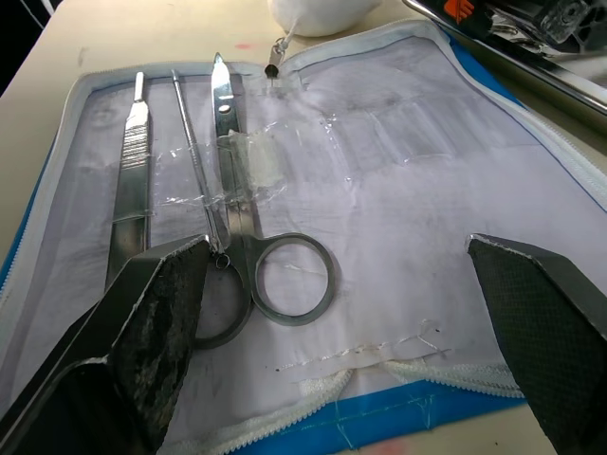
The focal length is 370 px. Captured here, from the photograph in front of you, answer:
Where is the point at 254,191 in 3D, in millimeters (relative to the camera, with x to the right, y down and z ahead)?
(-16, -10, 120)

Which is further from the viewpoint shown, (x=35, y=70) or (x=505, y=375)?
(x=35, y=70)

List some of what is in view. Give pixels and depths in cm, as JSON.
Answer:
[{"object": "flat handle", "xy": [134, 161], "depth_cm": 13.0}, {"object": "thin probe", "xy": [190, 141], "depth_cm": 13.8}]

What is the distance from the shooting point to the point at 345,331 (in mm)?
91

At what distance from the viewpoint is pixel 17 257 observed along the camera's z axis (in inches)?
4.13

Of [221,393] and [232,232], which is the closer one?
[221,393]

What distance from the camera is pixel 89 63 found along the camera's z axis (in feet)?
0.639

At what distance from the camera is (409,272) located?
99 millimetres

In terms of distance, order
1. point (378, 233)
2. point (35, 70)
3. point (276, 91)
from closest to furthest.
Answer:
1. point (378, 233)
2. point (276, 91)
3. point (35, 70)

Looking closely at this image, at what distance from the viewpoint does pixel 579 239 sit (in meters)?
0.101

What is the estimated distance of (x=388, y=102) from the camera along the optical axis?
0.492ft

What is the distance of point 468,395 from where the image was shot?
81 millimetres

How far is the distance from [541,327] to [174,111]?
0.145 meters

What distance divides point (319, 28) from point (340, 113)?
0.081 m

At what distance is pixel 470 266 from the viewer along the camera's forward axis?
0.100 meters

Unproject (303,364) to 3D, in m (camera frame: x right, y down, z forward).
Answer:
(0.000, 0.033, 0.087)

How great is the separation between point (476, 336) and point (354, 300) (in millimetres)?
31

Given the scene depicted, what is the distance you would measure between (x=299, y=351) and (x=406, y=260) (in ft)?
0.124
